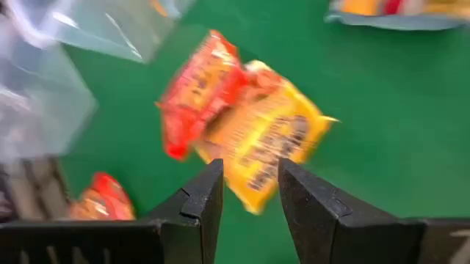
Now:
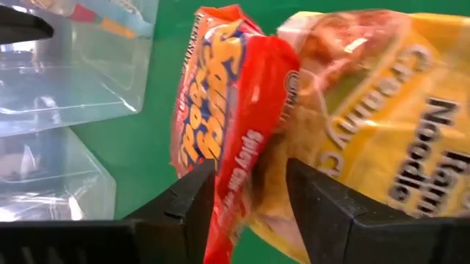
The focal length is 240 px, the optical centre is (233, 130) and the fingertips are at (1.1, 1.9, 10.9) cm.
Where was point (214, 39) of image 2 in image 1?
[219, 58]
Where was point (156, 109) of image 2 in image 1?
[161, 67]
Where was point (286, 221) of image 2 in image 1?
[219, 147]
